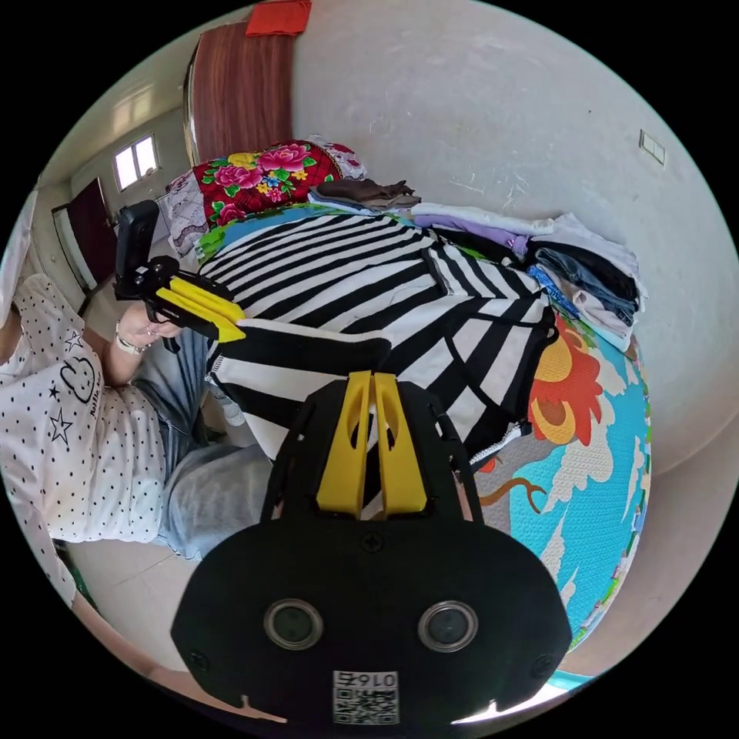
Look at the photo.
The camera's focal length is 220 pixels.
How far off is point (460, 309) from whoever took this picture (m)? 0.36
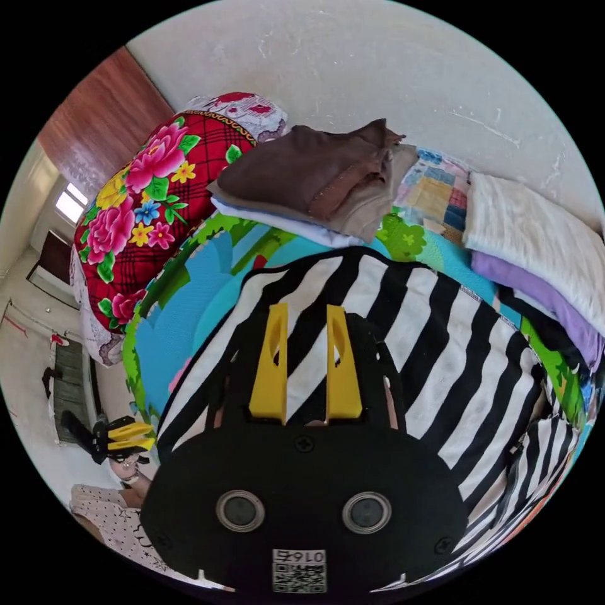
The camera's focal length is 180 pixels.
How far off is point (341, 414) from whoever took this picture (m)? 0.06
